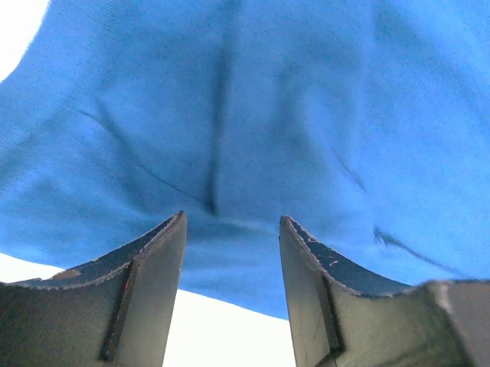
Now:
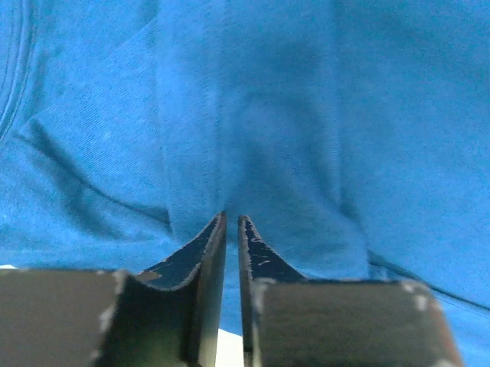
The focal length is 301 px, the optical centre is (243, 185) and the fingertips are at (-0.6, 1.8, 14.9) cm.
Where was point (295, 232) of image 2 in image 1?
[318, 204]
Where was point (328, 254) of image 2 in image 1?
[343, 223]
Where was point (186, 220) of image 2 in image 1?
[232, 197]
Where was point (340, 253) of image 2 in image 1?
[353, 222]
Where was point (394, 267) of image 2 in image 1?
[387, 233]
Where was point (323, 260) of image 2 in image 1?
[338, 228]
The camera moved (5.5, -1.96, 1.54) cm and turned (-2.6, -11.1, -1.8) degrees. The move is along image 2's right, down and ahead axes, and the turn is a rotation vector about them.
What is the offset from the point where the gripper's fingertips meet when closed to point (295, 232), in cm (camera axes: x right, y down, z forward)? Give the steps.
In image 1: (318, 204)
Lens distortion: small
Corrected for the turn = (318, 204) rotated by (2.6, 11.1, 1.8) degrees = (383, 195)
Parallax in x = 383 − 295 = 88 px
Pixels from centre = 383 − 243 = 140 px
Depth = (focal length × move right − pixels from centre × move ahead) / parallax = (301 × 5.5 − 140 × 1.54) / 88 = (1655.5 − 215.6) / 88 = 1439.9 / 88 = 16.4 cm
Right of the camera = (x − centre x) × depth / focal length = (295 − 243) × 16.4 / 301 = 2.8 cm
Down from the camera = (y − centre y) × depth / focal length = (232 − 185) × 16.4 / 301 = 2.6 cm
Offset = (right, down, depth) − fingertips = (2.8, 2.6, 16.4) − (-0.6, 1.8, 14.9) = (3.4, 0.8, 1.5) cm
Between the fingers? maybe
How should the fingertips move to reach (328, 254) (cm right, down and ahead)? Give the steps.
In image 1: (343, 223)
Lens distortion: small
Corrected for the turn = (343, 223) rotated by (2.6, 11.1, 1.8) degrees = (411, 216)
Parallax in x = 411 − 328 = 83 px
Pixels from centre = 411 − 243 = 168 px
Depth = (focal length × move right − pixels from centre × move ahead) / parallax = (301 × 5.5 − 168 × 1.54) / 83 = (1655.5 − 258.72) / 83 = 1396.78 / 83 = 16.8 cm
Right of the camera = (x − centre x) × depth / focal length = (328 − 243) × 16.8 / 301 = 4.7 cm
Down from the camera = (y − centre y) × depth / focal length = (254 − 185) × 16.8 / 301 = 3.9 cm
Offset = (right, down, depth) − fingertips = (4.7, 3.9, 16.8) − (-0.6, 1.8, 14.9) = (5.3, 2.1, 1.9) cm
Between the fingers? no
